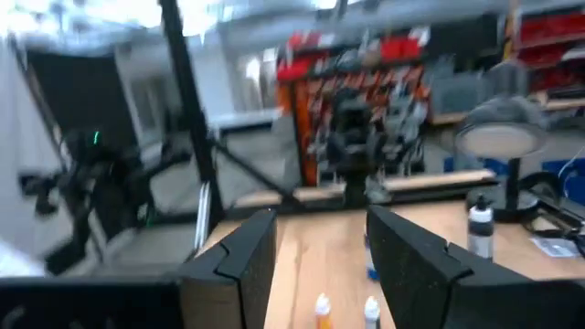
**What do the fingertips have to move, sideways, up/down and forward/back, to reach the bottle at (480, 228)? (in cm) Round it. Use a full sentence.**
In gripper coordinates, the offset from the fingertips to the bottle at (480, 228) is 27 centimeters to the right, 19 centimeters down and 29 centimeters forward.

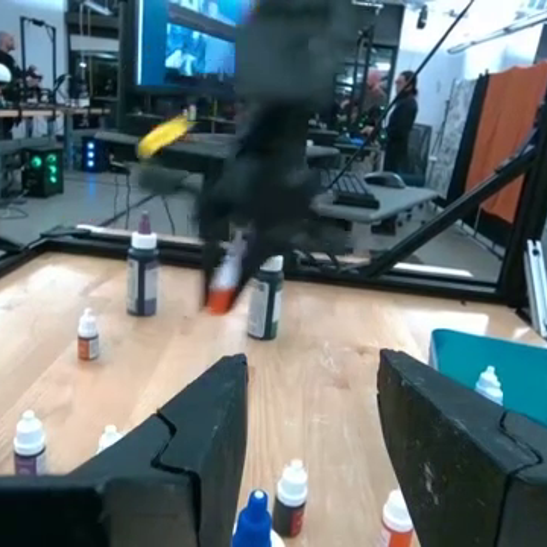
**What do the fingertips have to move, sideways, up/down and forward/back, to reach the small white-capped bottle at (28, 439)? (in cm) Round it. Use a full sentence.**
In gripper coordinates, the offset from the fingertips to the small white-capped bottle at (28, 439) is 16 centimeters to the left, 14 centimeters down and 16 centimeters forward.

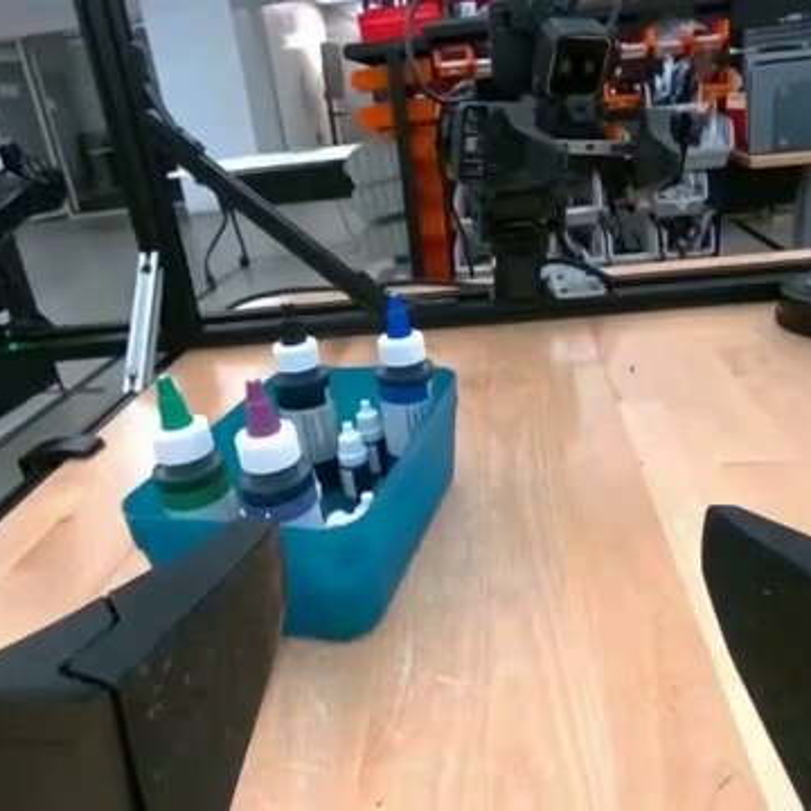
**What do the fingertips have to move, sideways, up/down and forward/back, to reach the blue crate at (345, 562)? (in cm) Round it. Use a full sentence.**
In gripper coordinates, the offset from the fingertips to the blue crate at (345, 562) is 5 centimeters to the left, 12 centimeters down and 18 centimeters forward.

